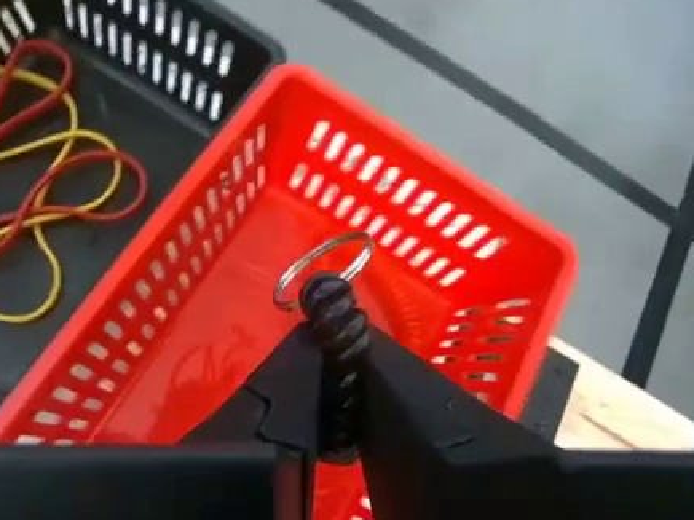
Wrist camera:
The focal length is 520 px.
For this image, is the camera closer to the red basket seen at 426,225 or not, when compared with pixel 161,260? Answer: No.
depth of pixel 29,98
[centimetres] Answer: 18.8cm.
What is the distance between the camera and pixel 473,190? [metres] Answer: 0.167m.
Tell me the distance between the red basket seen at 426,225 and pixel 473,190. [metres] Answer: 0.027m.
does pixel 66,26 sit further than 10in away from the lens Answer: No.
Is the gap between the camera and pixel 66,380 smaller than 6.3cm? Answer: No.
